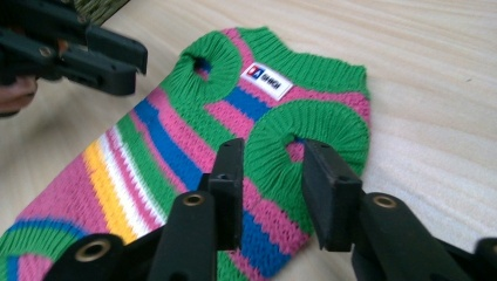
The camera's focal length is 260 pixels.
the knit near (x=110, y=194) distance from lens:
168 mm
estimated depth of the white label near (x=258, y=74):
167 mm
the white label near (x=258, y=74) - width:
14 mm
